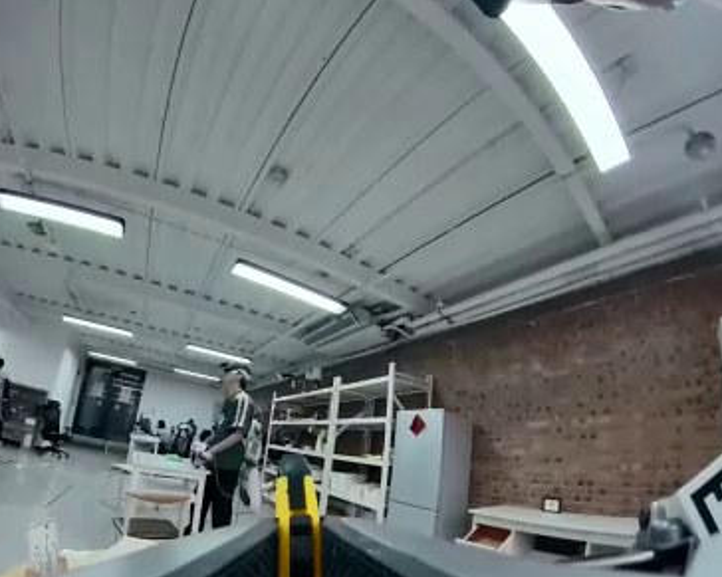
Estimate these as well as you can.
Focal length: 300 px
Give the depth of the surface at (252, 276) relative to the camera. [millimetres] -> Approximately 2758 millimetres.
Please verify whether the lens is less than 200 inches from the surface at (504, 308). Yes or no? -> Yes.
